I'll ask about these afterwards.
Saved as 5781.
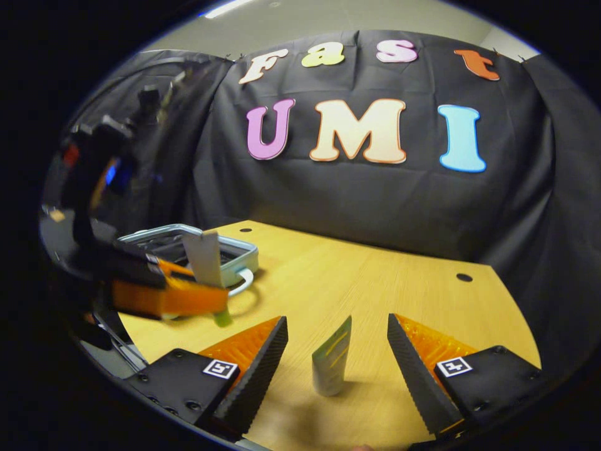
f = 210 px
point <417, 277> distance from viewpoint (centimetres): 47
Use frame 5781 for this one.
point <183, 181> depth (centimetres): 103
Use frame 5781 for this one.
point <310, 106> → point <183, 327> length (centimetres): 94
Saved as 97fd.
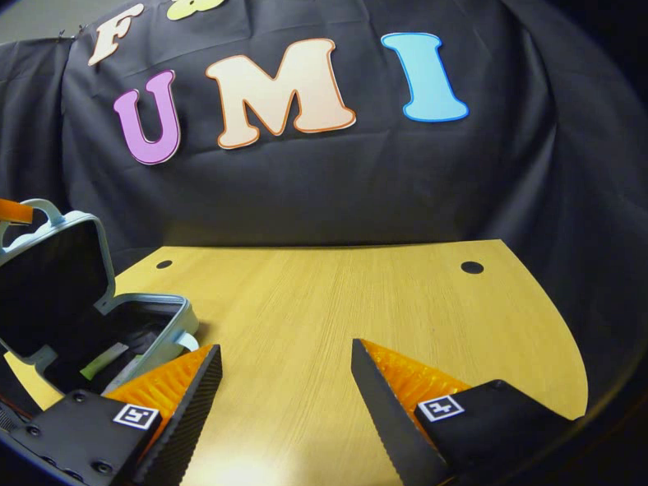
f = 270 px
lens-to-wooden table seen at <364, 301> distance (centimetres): 51
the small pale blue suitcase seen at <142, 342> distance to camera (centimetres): 40
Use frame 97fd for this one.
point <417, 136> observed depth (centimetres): 58
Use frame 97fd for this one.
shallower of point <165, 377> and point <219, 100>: point <165, 377>
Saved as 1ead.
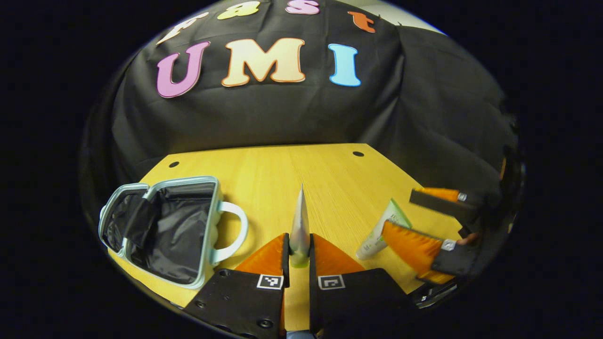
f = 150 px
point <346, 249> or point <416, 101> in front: point <346, 249>
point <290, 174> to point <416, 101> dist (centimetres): 76
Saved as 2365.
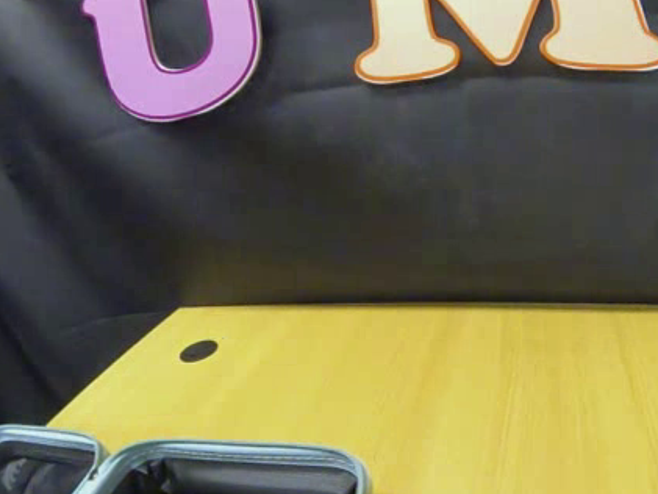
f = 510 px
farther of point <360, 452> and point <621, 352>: point <621, 352>
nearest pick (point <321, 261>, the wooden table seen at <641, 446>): wooden table seen at <641, 446>
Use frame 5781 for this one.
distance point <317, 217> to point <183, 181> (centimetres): 86
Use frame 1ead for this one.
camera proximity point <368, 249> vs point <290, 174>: point <368, 249>
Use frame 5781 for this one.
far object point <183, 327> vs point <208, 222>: point <208, 222>
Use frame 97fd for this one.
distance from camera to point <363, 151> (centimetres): 61
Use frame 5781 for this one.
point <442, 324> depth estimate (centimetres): 28
